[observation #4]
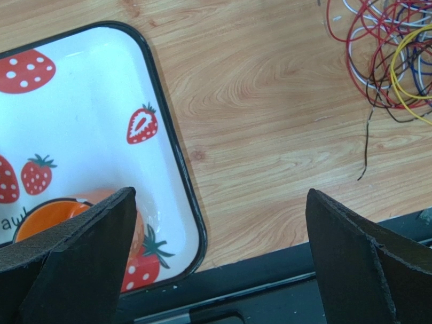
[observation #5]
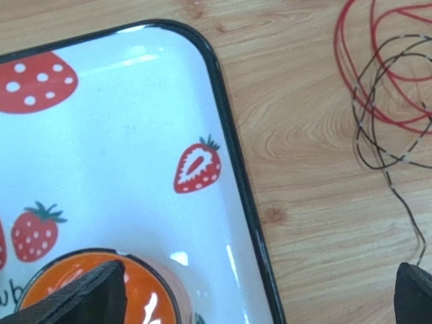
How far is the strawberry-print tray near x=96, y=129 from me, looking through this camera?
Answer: 39.6 centimetres
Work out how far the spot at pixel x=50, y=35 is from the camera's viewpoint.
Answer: 41.7 centimetres
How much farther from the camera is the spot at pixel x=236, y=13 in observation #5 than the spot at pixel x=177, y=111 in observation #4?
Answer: 5.6 centimetres
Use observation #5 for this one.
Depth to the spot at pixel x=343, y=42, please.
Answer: 39.9 centimetres
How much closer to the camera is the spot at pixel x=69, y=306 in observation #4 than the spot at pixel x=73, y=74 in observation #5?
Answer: 31.8 centimetres
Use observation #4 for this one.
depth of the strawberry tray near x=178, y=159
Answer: 33.9 centimetres
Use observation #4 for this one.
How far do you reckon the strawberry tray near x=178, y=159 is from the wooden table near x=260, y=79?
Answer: 11.5 centimetres
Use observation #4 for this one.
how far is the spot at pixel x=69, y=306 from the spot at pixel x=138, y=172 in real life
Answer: 27.1 centimetres
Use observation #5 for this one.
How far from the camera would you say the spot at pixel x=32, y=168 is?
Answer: 39.5 centimetres
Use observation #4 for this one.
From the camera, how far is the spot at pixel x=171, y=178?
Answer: 35.0 centimetres
